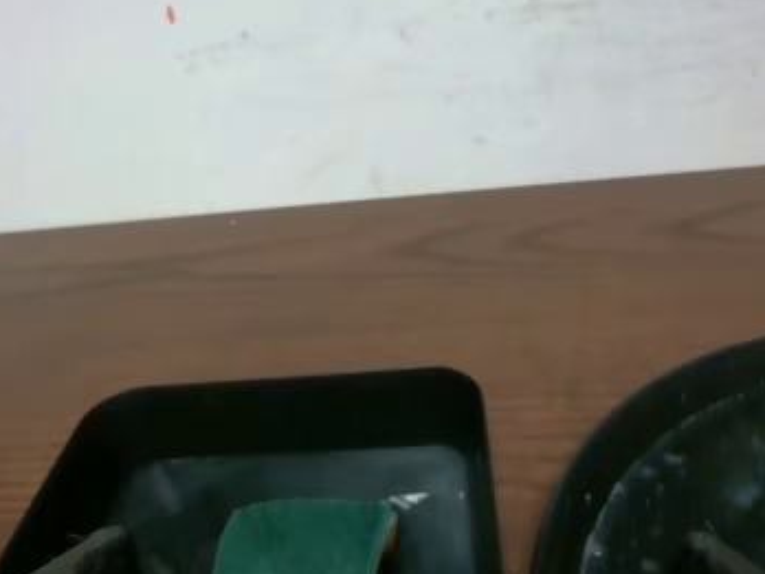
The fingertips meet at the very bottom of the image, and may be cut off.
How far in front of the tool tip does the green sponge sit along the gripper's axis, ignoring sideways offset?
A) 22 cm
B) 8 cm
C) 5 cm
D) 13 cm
D
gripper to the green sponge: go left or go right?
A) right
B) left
B
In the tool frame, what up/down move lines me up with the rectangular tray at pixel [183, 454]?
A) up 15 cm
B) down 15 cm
B
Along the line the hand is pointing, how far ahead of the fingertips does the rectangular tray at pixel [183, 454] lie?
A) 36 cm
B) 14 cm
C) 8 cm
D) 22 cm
D
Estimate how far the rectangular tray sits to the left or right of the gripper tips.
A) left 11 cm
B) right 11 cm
A
